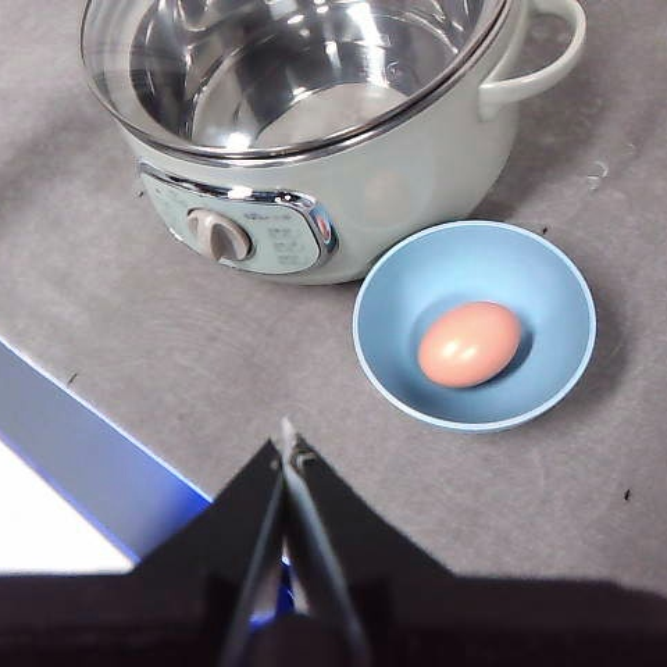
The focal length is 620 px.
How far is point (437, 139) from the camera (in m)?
0.310
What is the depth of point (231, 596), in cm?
7.1
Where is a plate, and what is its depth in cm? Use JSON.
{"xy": [474, 257], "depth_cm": 36.4}
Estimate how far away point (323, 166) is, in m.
0.299
